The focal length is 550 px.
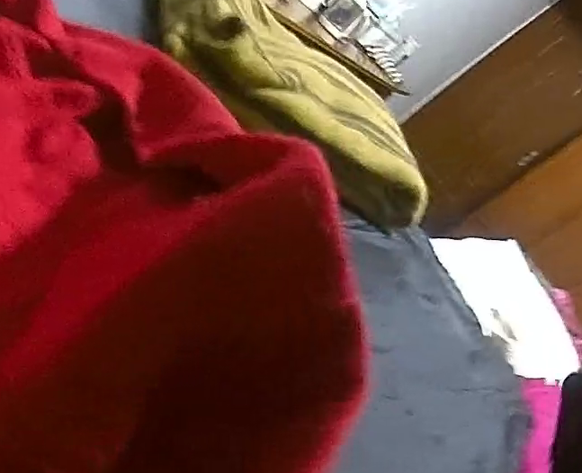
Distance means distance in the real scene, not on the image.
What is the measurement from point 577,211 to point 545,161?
0.41 metres

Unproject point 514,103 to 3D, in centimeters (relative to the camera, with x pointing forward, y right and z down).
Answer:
(383.3, 164.0, -107.6)

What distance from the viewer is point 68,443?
5.27 inches

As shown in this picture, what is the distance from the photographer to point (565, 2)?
3.60 m

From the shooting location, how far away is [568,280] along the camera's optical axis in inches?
131.63

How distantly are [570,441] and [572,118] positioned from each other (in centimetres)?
405.6

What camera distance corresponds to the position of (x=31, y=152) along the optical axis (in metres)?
0.22

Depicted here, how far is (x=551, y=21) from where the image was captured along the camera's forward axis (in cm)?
368.7

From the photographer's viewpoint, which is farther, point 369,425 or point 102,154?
point 369,425

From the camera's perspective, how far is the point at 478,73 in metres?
3.99

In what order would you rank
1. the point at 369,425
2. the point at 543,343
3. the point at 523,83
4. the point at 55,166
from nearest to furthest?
the point at 55,166
the point at 369,425
the point at 543,343
the point at 523,83

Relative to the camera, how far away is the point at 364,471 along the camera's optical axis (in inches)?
10.65

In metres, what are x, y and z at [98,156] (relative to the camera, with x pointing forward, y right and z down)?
(0.239, -0.085, -0.040)

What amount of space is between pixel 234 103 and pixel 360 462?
0.875ft

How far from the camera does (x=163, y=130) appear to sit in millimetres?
238

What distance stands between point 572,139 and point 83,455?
13.407 feet

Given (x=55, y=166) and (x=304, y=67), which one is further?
(x=304, y=67)

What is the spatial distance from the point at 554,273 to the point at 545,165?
0.73 metres

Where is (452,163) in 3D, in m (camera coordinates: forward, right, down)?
(4.046, 1.201, -0.598)

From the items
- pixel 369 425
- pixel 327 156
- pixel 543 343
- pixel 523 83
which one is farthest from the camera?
pixel 523 83

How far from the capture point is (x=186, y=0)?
1.494 feet

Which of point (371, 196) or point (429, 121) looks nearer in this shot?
point (371, 196)

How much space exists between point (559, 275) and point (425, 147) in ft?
4.58
